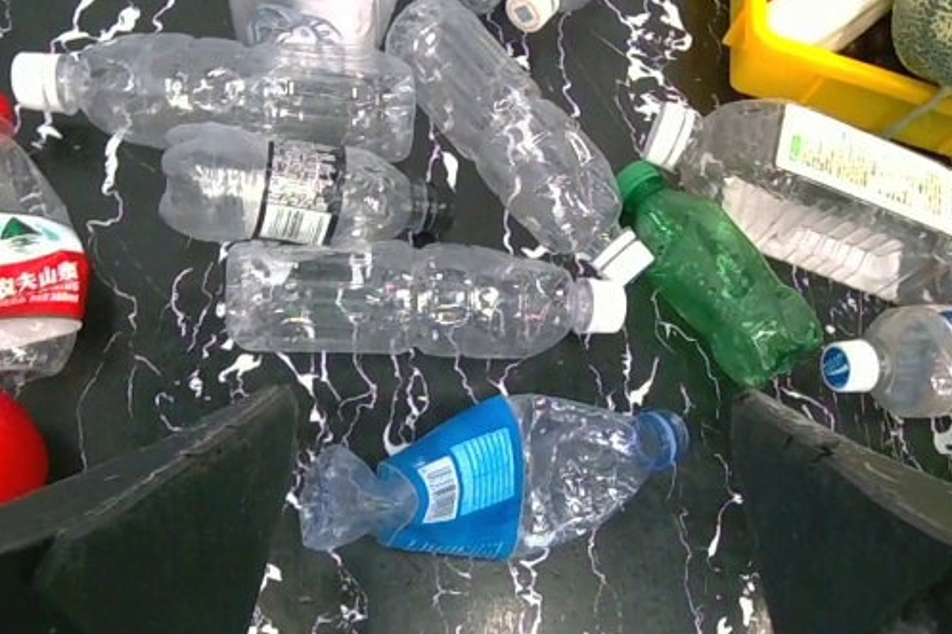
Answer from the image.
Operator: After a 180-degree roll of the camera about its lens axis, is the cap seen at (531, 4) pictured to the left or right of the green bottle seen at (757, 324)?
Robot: right
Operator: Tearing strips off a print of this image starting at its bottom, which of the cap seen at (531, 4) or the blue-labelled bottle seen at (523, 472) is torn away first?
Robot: the blue-labelled bottle
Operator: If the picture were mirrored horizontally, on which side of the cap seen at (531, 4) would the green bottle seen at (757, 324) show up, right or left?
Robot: left
